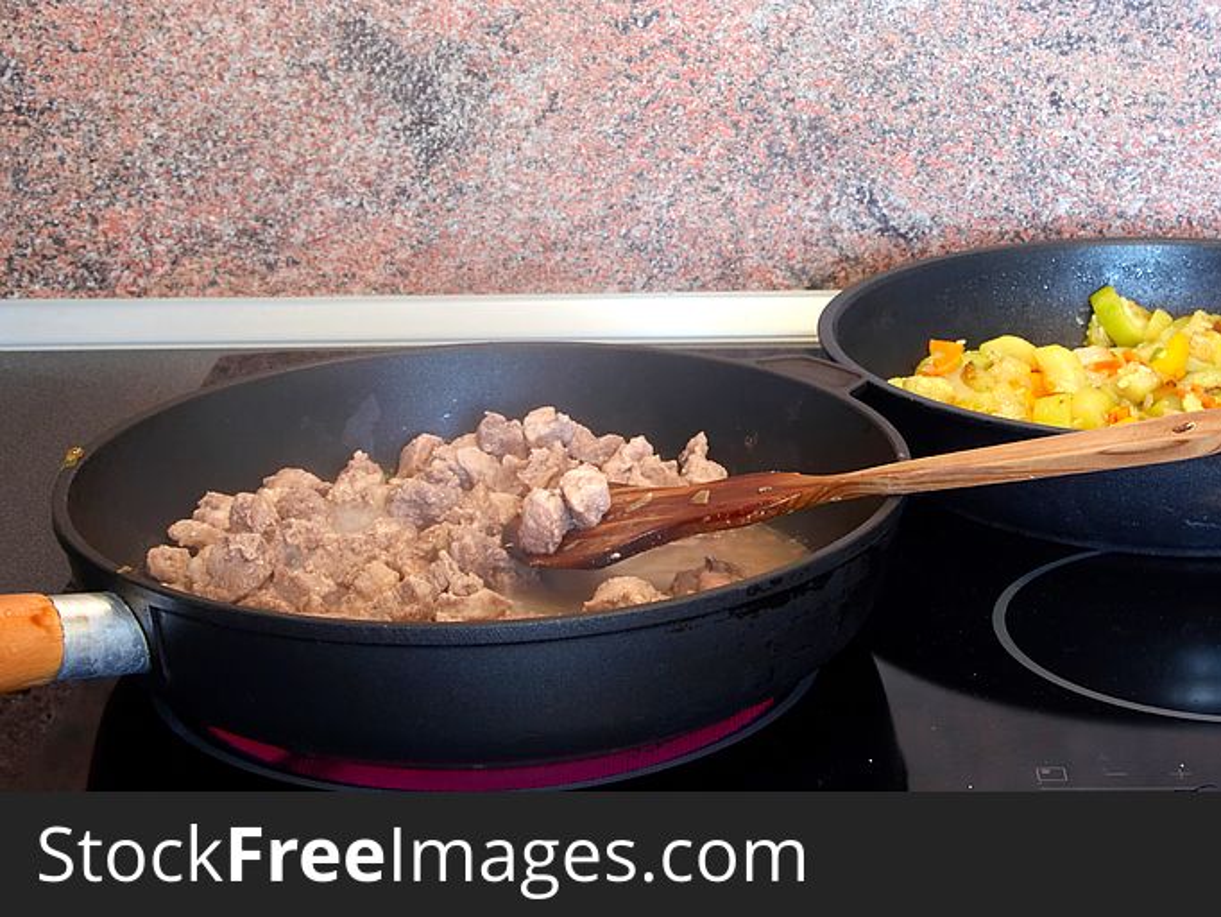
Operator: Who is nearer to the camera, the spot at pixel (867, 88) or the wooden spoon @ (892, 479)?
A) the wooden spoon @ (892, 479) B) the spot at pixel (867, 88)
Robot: A
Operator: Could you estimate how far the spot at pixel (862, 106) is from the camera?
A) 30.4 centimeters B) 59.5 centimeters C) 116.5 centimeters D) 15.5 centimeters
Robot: C
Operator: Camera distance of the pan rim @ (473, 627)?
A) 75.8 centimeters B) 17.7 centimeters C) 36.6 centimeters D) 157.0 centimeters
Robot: A
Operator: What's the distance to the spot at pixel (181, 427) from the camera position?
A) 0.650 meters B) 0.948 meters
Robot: B
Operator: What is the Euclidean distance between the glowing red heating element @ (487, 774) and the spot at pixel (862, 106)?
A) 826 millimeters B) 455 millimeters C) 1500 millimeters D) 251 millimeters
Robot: B
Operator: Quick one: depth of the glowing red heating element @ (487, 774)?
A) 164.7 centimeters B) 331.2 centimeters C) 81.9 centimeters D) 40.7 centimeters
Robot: C
